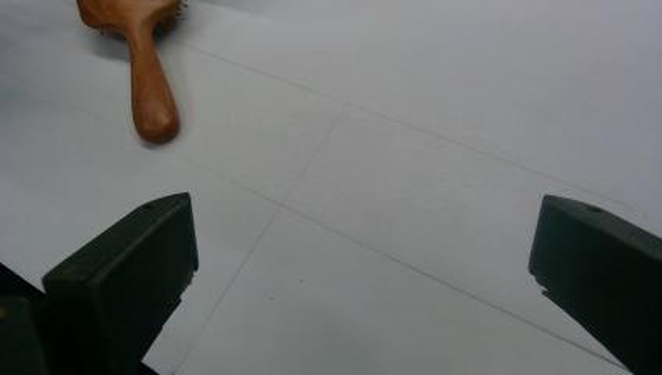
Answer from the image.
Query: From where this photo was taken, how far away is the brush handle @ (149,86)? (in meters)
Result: 0.236 meters
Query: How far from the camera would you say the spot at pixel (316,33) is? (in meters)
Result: 0.288 meters
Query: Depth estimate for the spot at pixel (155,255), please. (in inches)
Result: 2.9 inches
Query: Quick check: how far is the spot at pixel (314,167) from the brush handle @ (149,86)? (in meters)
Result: 0.131 meters
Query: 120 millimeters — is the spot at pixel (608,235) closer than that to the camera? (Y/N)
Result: Y
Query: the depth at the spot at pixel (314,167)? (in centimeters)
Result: 22.3 centimeters
